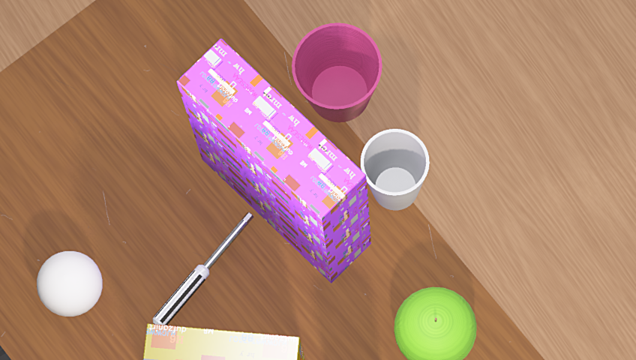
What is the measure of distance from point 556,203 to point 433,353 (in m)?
0.222

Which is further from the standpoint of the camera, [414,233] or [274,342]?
[414,233]

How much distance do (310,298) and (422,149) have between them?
200 millimetres

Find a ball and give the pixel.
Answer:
(69,283)

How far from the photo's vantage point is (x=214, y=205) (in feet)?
8.108

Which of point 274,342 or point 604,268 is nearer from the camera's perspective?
point 274,342

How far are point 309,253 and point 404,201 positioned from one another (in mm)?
110

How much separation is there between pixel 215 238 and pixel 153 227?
66 millimetres

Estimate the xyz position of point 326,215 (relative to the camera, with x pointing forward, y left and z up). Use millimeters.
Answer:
(2182, -8, -33)

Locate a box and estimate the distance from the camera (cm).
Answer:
(277, 160), 219.1 cm

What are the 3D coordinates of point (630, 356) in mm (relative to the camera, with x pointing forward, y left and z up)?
(2416, -316, -179)

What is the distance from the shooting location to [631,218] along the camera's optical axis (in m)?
2.452

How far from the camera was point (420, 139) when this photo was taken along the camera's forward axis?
8.142 ft

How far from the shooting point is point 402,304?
2.390 metres

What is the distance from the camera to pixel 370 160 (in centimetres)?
240.7

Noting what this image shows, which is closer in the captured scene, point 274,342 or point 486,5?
point 274,342

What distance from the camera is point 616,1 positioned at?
8.241ft

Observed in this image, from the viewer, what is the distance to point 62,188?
8.144ft

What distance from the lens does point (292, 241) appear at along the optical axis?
242.6 centimetres
